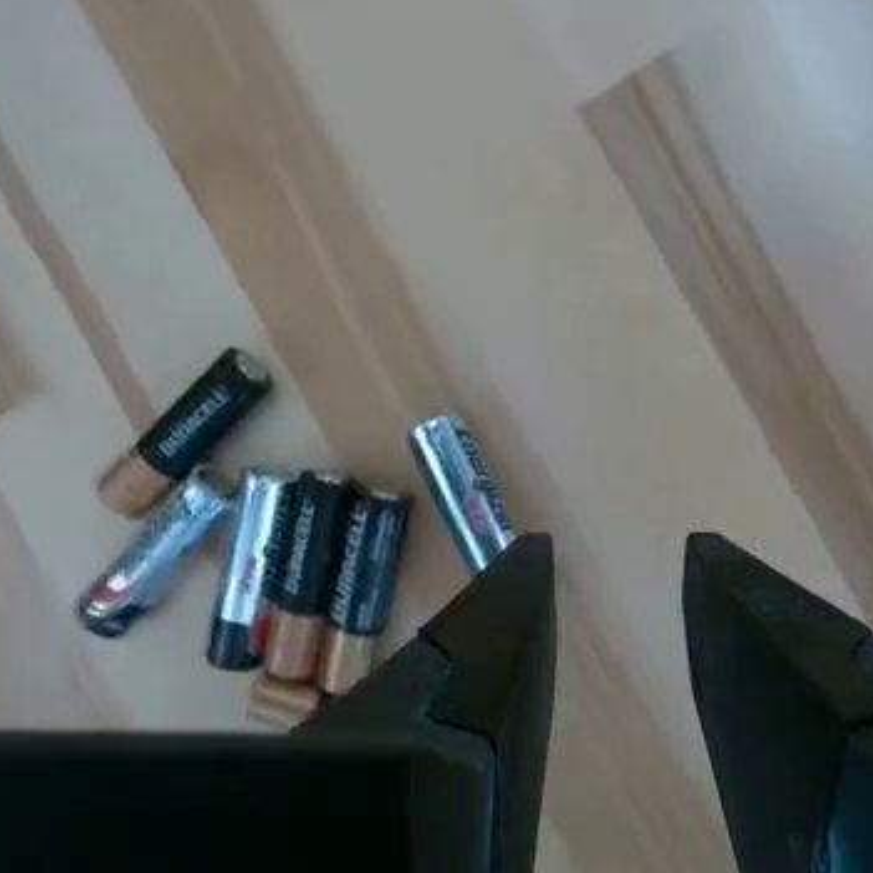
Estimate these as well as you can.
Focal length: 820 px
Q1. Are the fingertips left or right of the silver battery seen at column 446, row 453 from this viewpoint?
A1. Right

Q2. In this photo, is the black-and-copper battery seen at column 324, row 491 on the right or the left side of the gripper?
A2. Left

